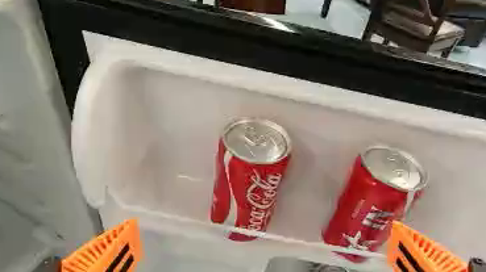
<question>The red can near (253, 149) width?</question>
<answer>0.051 metres.</answer>
<question>How long is the red can near (253, 149) in reality?</question>
<answer>0.094 metres.</answer>
